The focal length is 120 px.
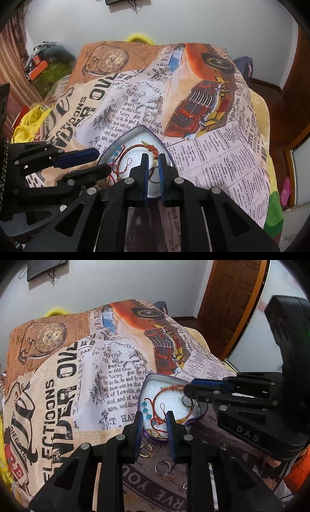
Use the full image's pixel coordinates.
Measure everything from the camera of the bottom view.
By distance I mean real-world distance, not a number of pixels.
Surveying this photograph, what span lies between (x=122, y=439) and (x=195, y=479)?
0.055 metres

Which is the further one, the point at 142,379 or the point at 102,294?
the point at 102,294

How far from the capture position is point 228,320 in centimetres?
131.2

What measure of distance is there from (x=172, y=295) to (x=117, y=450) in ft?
5.826

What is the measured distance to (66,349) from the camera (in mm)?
181

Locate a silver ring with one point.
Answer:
[186,400]

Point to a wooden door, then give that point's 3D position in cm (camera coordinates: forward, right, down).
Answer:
(228,298), at (111.7, 104.6, -123.4)

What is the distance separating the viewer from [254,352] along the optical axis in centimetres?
78.2

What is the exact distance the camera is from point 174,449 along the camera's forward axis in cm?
7.1

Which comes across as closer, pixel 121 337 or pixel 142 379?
pixel 142 379

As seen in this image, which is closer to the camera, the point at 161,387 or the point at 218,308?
the point at 161,387

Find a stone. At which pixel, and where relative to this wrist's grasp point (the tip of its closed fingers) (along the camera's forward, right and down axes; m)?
[163,468], offset (-0.004, 0.011, 0.073)

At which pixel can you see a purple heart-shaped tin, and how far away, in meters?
(149,375), 0.177 meters

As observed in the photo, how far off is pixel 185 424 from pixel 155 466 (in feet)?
0.223

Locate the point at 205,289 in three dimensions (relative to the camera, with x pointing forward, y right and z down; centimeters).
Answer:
(131.6, 80.8, -152.7)

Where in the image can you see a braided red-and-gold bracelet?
(173, 387)

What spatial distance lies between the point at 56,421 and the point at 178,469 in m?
0.187

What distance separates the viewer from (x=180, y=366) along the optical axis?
242 millimetres

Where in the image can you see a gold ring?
[146, 451]

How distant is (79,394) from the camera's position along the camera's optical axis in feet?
0.488

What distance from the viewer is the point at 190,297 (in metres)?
1.449

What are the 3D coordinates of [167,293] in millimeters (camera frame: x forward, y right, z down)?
(1225, 167, -1212)

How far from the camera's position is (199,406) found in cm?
16.0
